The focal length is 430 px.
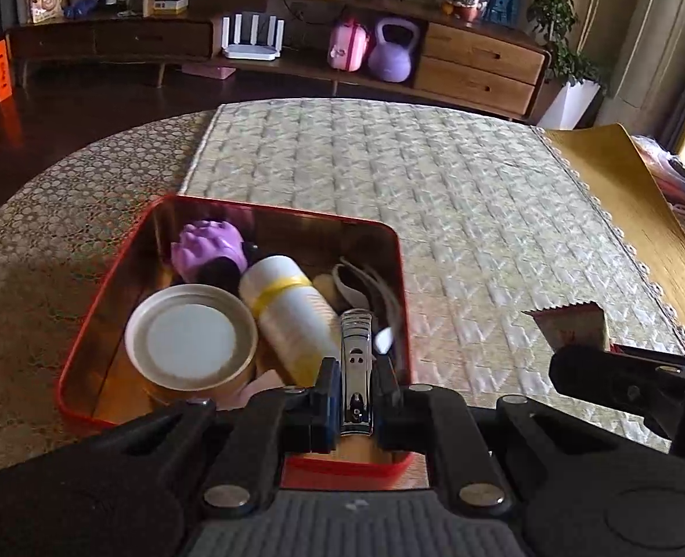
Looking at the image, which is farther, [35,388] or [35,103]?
[35,103]

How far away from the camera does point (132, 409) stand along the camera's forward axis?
0.776 ft

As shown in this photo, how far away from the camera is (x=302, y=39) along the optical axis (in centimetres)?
176.6

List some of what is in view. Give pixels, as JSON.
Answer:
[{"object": "slim metal nail clipper", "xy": [356, 365]}]

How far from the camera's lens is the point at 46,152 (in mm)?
1258

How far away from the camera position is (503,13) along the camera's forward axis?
158.5 centimetres

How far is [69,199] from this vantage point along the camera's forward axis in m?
0.38

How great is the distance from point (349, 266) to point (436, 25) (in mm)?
1493

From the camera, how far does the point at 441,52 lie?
148.9 centimetres

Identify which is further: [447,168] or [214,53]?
[214,53]

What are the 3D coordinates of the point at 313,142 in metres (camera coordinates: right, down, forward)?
(-0.036, -0.163, 0.506)

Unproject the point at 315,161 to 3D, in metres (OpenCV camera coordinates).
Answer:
(-0.031, -0.131, 0.475)

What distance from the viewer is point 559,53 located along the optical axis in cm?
142.2

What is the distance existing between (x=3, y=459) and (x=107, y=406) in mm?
88

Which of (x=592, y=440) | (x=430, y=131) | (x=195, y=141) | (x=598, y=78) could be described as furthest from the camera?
(x=598, y=78)

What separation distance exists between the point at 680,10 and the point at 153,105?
86.99 inches

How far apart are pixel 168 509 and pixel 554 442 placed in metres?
0.07

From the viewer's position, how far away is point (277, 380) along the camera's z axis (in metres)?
0.24
